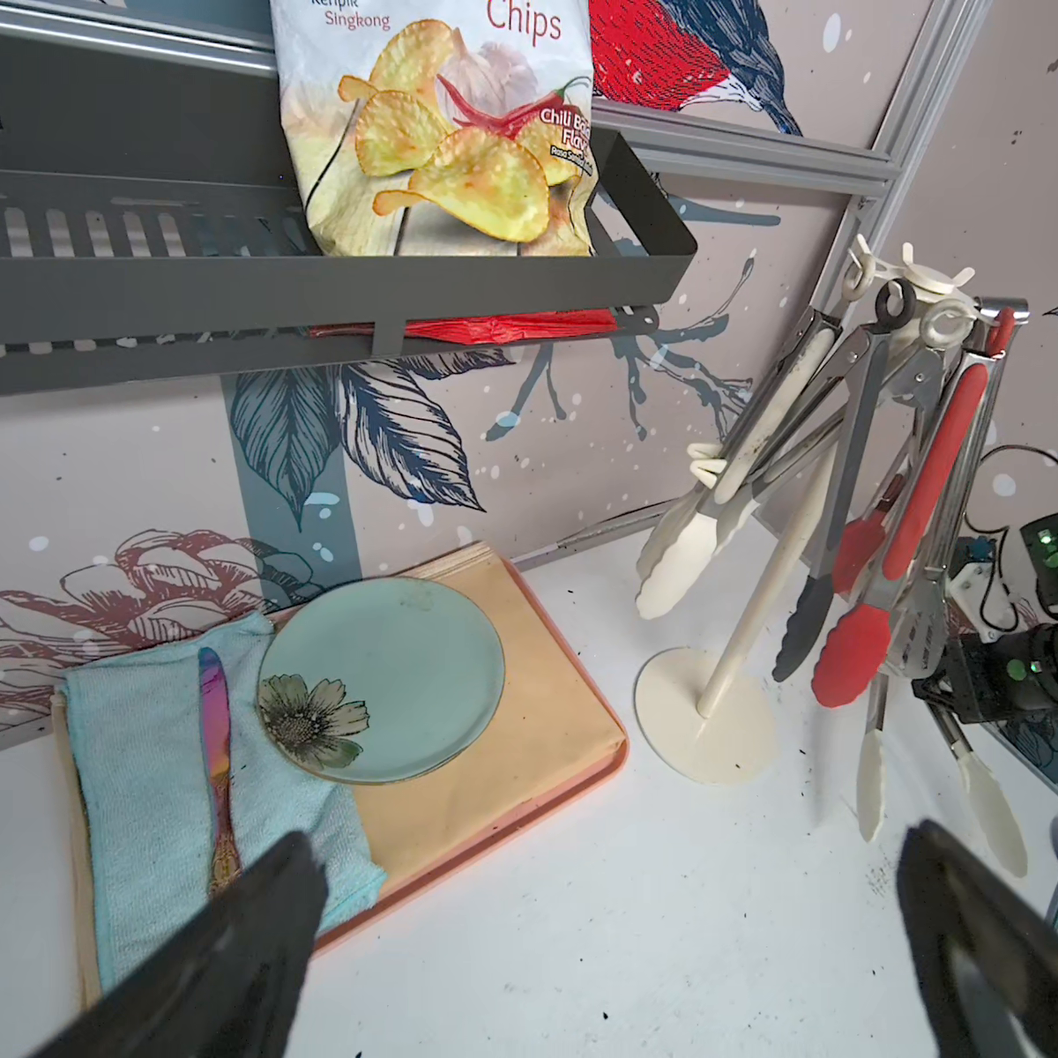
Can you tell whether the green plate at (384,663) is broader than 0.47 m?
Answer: No
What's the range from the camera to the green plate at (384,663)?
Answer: 0.528 m
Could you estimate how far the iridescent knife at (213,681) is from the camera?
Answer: 0.486 m
